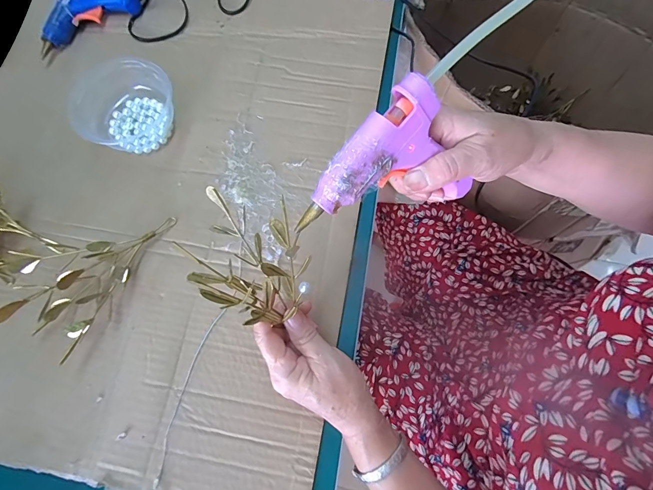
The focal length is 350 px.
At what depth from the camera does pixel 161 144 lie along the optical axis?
422 mm

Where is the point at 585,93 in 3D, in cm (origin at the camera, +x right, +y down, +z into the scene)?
(64.4, -37.6, 88.1)

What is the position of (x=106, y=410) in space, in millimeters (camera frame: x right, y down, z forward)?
(-206, 155, 331)

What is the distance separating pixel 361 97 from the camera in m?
0.441

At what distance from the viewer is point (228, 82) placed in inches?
17.88

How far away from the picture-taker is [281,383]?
279 millimetres

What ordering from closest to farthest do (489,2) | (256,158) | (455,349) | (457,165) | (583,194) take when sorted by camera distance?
(457,165), (583,194), (256,158), (455,349), (489,2)

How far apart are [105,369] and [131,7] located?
0.466m

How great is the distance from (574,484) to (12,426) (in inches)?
17.94

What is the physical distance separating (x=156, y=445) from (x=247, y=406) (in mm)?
86

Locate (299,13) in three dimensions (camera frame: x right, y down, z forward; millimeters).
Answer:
(-37, -319, 489)

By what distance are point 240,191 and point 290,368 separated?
0.688ft

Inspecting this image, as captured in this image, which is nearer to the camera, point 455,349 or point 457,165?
point 457,165

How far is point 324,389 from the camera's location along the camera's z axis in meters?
0.278

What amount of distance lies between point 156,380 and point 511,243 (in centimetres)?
49.0

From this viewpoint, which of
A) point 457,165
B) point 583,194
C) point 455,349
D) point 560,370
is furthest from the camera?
point 455,349

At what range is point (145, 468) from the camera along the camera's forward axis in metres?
0.314

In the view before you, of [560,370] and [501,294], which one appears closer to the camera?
[560,370]

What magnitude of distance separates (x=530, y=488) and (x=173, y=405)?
0.296 meters

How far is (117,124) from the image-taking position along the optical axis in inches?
16.75

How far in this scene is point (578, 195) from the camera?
1.078 ft

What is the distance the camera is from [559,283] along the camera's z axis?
0.476 meters

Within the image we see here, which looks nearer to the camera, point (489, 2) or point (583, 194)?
point (583, 194)
